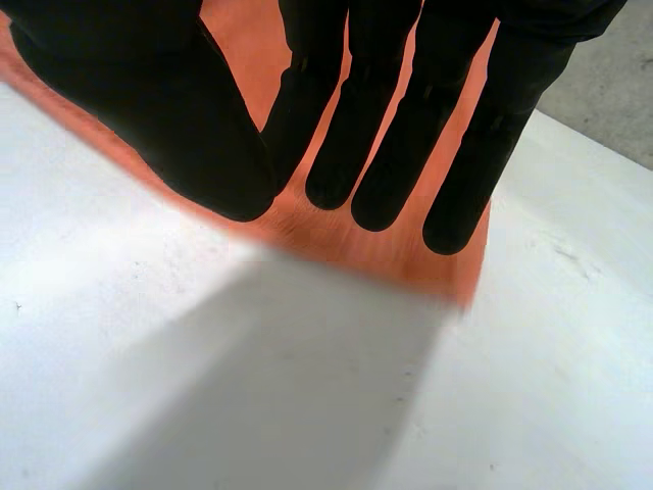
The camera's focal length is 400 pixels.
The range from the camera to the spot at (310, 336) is 16.2 centimeters.
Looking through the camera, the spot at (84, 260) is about 15.4 centimeters away.
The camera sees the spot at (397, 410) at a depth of 15.0 centimeters.
